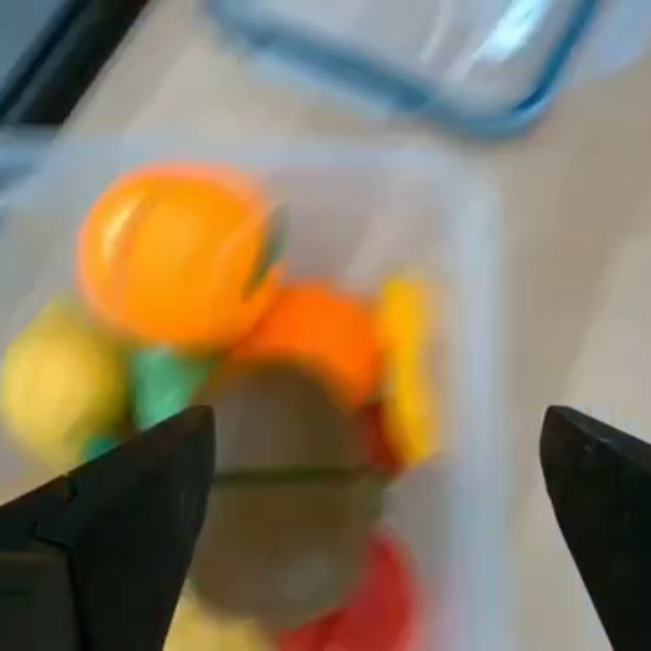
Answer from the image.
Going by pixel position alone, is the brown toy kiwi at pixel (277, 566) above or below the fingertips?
The brown toy kiwi at pixel (277, 566) appears below the fingertips in the camera image.
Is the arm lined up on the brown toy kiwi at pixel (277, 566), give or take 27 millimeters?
no
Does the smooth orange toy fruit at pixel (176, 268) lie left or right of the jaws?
From what I can see, left.
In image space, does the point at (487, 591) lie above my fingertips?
No.
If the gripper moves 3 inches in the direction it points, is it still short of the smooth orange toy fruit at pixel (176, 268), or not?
no
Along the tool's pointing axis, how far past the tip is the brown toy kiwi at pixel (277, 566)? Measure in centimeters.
The brown toy kiwi at pixel (277, 566): 1.3 centimeters.
